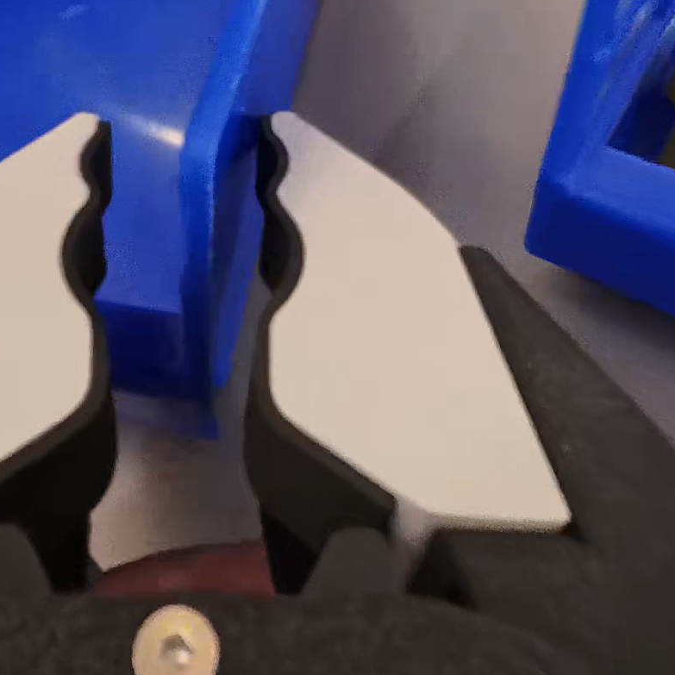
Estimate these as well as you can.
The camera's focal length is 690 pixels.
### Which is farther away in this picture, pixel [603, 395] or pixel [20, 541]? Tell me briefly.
I think pixel [603, 395].

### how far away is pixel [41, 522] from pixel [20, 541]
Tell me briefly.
I'd say 13 millimeters.

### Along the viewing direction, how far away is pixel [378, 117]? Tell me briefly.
214 millimeters from the camera.

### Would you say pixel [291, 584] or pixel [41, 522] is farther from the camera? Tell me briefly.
Pixel [291, 584] is the farther one.

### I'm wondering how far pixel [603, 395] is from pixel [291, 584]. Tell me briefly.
I get 97 millimeters.

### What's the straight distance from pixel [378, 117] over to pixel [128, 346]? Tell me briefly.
124 millimeters or so.

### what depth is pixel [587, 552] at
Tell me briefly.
72 millimeters.

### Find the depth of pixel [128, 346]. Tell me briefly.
Roughly 125 millimeters.

